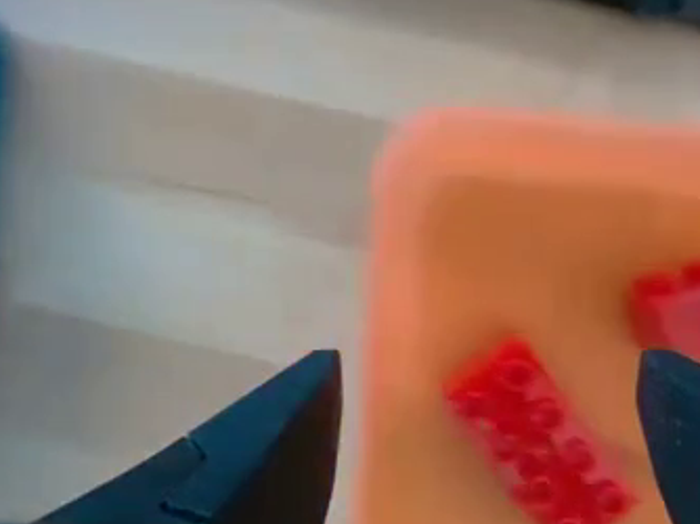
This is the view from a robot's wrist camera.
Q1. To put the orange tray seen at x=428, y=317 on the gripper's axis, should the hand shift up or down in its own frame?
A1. Down.

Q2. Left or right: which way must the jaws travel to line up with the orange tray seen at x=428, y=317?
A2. Left.

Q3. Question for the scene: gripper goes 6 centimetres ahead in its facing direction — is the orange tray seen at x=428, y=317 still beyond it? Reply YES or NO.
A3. YES.

